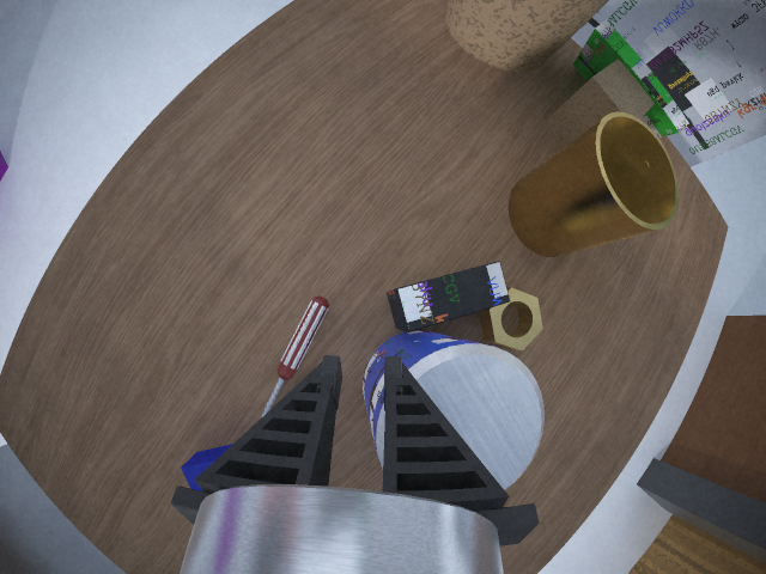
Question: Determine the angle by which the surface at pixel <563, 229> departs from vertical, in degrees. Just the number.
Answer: 0

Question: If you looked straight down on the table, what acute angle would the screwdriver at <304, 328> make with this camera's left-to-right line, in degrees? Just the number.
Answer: 63

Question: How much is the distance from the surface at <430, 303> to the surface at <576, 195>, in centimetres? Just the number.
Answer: 10

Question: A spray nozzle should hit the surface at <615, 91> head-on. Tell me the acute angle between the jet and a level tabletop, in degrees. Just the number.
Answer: 90

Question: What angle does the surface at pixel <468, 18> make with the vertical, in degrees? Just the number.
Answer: 5

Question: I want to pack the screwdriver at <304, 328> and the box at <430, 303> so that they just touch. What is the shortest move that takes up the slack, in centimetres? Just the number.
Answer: 4

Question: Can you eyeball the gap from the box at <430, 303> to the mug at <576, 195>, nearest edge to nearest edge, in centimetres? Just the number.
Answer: 5

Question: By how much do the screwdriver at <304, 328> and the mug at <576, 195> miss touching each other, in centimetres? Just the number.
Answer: 15

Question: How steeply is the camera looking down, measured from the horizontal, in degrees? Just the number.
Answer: 83

